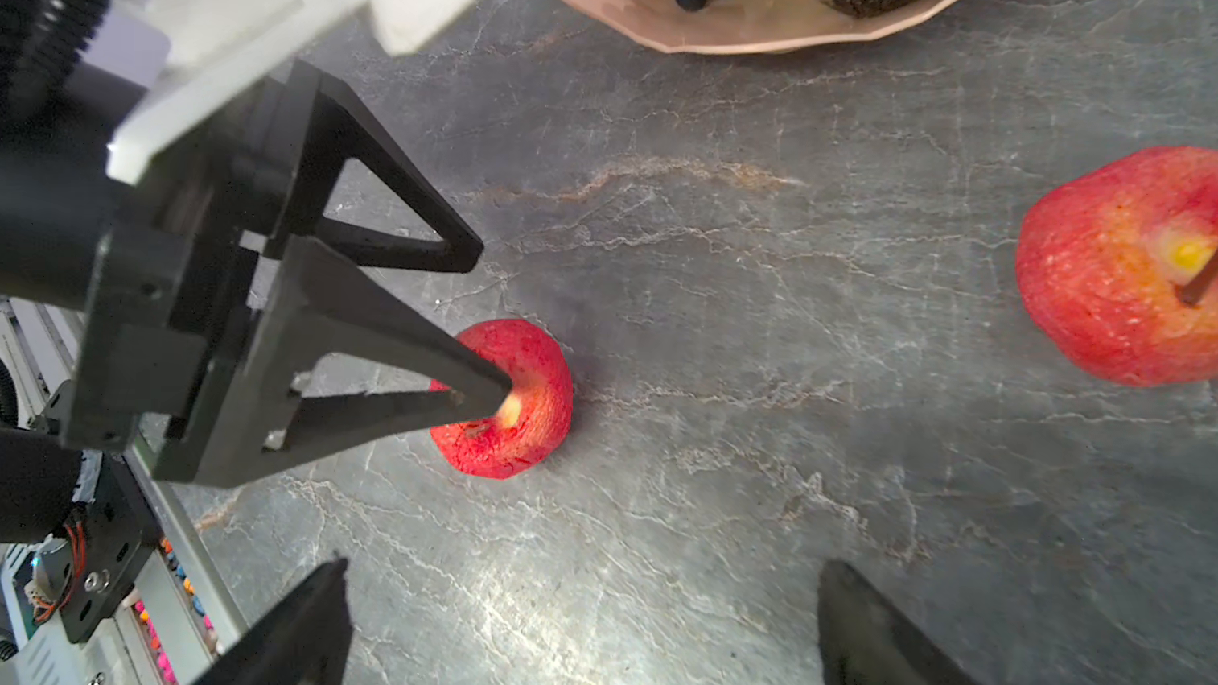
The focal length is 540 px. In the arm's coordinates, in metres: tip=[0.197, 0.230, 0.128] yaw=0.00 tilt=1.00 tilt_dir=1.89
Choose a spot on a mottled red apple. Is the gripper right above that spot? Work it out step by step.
Mottled red apple: at (1165, 253)
Going straight down, the gripper lands at: (720, 578)
Offset right in the picture ≈ 0.127 m
Offset up in the picture ≈ 0.067 m
Picture right, in the arm's axes = (cos(yaw), sin(yaw)) = (cos(0.00), sin(0.00)) = (1.000, 0.000)
Picture up, in the arm's axes = (-sin(yaw), cos(yaw)) = (0.000, 1.000)
Move = offset right · picture right + offset up · picture up = 0.127 · (1.000, 0.000) + 0.067 · (0.000, 1.000) = (0.127, 0.067) m
Target = tip + move = (0.197, 0.230) + (0.127, 0.067) = (0.324, 0.297) m
Distance to move = √(0.127² + 0.067²) = 0.144 m
Lined up (within 0.02 m)? 0.144 ≥ 0.02, so no
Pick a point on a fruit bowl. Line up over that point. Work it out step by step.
Fruit bowl: at (774, 18)
Going straight down, the gripper lands at: (720, 578)
Offset right in the picture ≈ 0.055 m
Offset up in the picture ≈ 0.220 m
Picture right, in the arm's axes = (cos(yaw), sin(yaw)) = (cos(0.00), sin(0.00)) = (1.000, 0.000)
Picture up, in the arm's axes = (-sin(yaw), cos(yaw)) = (0.000, 1.000)
Move = offset right · picture right + offset up · picture up = 0.055 · (1.000, 0.000) + 0.220 · (0.000, 1.000) = (0.055, 0.220) m
Target = tip + move = (0.197, 0.230) + (0.055, 0.220) = (0.252, 0.450) m
Distance to move = √(0.055² + 0.220²) = 0.227 m
Already lined up (within 0.02 m)? 0.227 ≥ 0.02, so no
